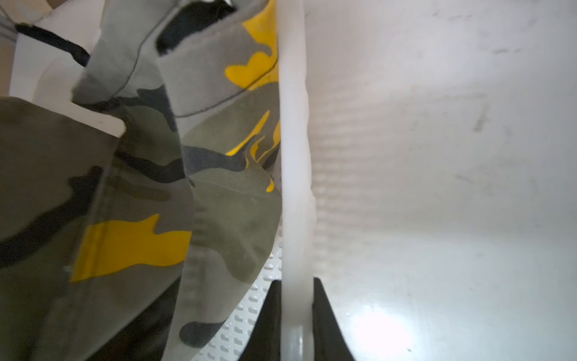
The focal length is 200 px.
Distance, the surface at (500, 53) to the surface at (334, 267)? The distance separating the surface at (500, 53) and the surface at (334, 267) is roughly 0.210 meters.
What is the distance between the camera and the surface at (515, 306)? The range from the camera to the surface at (515, 306) is 0.138 meters.
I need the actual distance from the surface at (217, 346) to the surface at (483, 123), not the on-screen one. As the crow flies, the surface at (217, 346) to the surface at (483, 123) is 0.304 meters.
